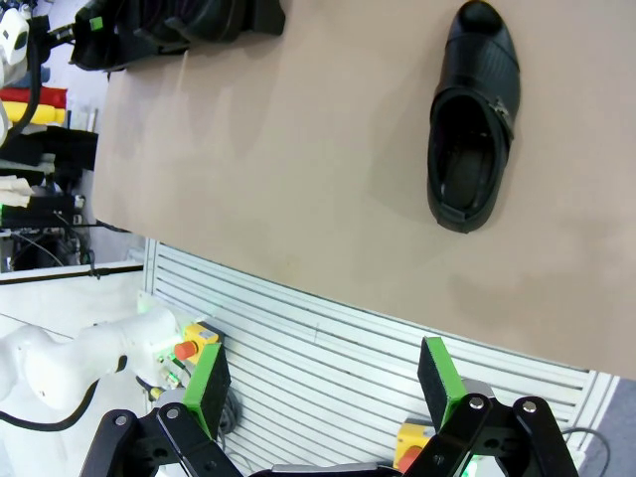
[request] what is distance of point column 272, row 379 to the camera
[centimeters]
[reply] 70.4 cm.
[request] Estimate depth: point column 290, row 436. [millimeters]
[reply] 695 mm.
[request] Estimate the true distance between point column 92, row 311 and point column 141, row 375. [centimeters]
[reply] 38.6 cm.
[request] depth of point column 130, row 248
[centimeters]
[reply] 217.9 cm.
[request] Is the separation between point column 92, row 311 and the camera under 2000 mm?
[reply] Yep.
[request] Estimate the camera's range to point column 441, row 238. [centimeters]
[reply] 39.9 cm.
